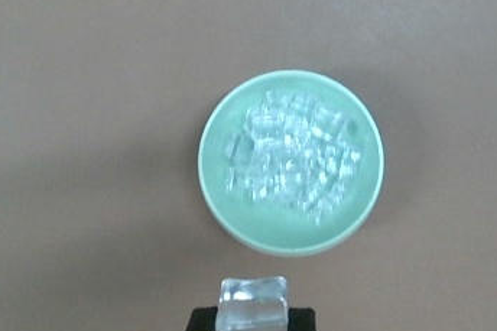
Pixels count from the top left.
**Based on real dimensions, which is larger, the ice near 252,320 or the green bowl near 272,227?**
the green bowl

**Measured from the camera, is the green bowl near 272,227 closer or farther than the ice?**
farther

